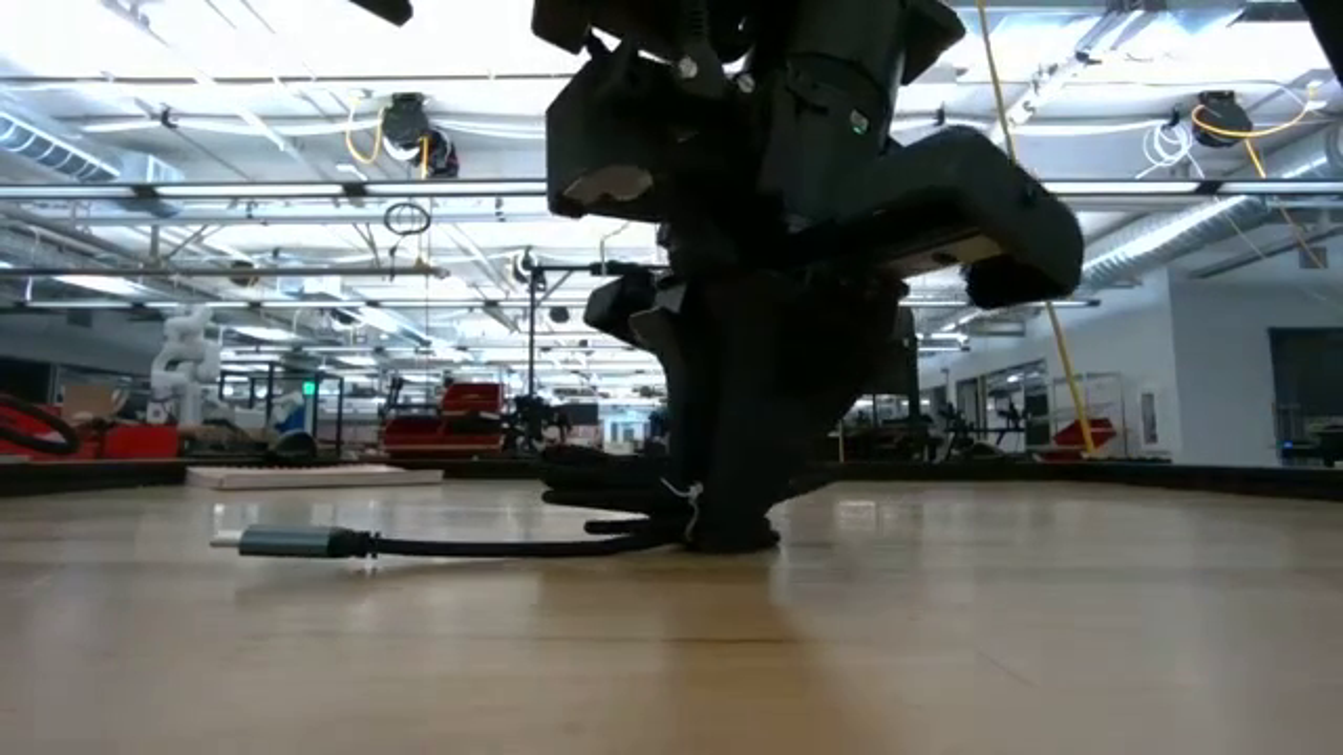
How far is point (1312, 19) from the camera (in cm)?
36.0
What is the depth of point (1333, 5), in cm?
35.0
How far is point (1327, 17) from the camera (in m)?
0.355
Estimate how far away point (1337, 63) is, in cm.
36.2
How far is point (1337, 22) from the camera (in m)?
0.353
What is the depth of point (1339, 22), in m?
0.352
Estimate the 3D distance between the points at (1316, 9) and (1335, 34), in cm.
1.6
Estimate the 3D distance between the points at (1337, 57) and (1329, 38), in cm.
1.1
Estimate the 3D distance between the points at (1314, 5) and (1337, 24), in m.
0.015
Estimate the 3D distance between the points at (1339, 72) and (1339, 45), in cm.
1.4
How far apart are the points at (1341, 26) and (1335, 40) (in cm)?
0.7
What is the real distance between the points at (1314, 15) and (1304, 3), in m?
0.009
